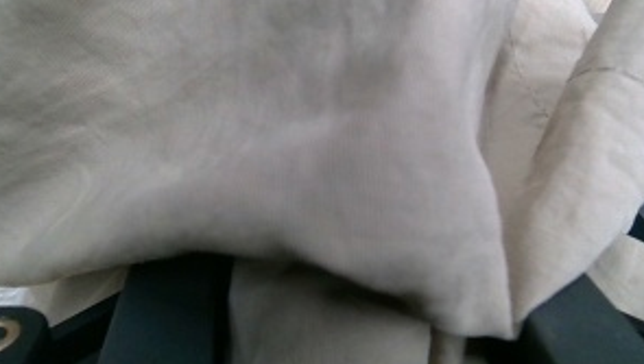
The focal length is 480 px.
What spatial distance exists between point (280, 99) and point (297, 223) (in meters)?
0.019

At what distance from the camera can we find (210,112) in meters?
0.070

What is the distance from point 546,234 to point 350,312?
0.029 metres

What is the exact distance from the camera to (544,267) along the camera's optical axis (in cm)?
6.4

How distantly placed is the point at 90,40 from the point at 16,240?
3.4 centimetres

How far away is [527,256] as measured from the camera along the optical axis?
0.065 meters

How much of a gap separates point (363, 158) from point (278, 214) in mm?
13

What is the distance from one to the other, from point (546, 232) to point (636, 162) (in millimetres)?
18

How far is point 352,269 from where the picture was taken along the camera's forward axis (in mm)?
60

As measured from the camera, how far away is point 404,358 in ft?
0.206

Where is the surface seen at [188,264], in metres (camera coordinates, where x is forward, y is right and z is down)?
(0.071, -0.020, 0.013)

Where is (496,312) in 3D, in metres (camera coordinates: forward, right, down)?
(0.062, 0.022, 0.017)

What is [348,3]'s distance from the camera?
6.5 cm

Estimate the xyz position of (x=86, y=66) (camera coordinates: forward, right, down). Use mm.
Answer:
(72, -37, -18)

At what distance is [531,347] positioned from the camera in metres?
0.060

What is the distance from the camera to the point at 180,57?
7.2 cm

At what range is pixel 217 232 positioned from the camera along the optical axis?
0.209ft

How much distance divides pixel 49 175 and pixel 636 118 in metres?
0.089
